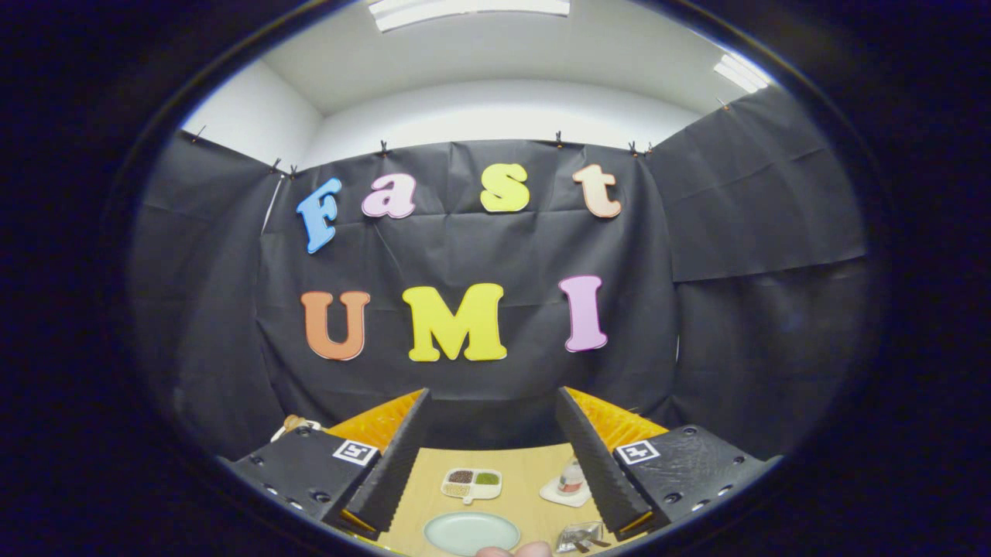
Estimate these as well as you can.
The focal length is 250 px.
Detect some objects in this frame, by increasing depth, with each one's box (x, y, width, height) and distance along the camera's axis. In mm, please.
- orange letter: [300, 292, 70, 69]; 742 mm
- blue letter: [297, 178, 44, 76]; 795 mm
- yellow letter: [403, 283, 104, 78]; 819 mm
- pink letter: [362, 173, 54, 46]; 831 mm
- pink letter: [559, 275, 49, 77]; 841 mm
- yellow letter: [481, 164, 49, 48]; 892 mm
- orange letter: [573, 165, 49, 53]; 940 mm

